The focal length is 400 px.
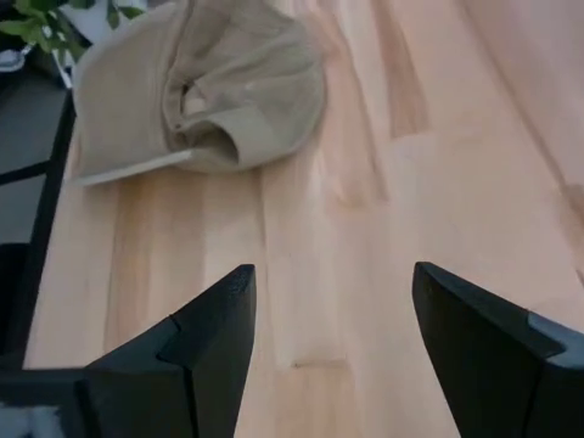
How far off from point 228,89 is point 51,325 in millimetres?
224

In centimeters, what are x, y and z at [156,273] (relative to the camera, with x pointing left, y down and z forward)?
(9.7, 3.9, 28.7)

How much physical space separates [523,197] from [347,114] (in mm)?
136

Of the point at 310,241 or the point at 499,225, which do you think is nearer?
the point at 499,225

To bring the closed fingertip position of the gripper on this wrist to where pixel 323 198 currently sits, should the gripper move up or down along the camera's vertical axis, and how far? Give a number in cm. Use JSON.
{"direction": "up", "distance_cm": 3.3}

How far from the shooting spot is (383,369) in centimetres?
21.5

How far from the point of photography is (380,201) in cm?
26.1

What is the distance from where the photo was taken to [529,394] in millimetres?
59

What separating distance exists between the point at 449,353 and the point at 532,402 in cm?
2.6

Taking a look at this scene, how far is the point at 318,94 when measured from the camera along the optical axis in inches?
12.09

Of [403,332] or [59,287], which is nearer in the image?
[403,332]

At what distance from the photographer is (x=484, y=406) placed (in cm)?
7.2

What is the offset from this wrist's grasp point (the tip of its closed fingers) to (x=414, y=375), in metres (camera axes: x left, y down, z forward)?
(-0.052, 0.065, 0.100)

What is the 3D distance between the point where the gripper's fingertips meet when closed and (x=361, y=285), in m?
0.136

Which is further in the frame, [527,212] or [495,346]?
[527,212]

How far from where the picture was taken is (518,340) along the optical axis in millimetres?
63

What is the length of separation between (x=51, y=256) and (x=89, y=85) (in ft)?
0.488

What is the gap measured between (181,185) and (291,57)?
0.446ft

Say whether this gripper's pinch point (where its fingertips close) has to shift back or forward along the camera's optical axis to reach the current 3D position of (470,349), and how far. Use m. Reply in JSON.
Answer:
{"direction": "back", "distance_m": 0.033}

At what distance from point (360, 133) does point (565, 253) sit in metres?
0.151

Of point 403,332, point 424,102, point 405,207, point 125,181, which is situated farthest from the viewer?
point 125,181

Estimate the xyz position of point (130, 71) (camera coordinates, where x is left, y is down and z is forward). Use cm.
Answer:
(13.8, -12.7, 34.3)

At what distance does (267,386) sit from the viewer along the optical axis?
0.229 metres

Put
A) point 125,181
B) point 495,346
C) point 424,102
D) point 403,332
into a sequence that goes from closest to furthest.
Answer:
point 495,346, point 403,332, point 424,102, point 125,181

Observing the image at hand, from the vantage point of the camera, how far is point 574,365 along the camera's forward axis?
2.18 inches

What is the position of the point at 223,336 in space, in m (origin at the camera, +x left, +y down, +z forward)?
(0.013, 0.022, 0.075)

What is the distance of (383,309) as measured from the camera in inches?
9.04
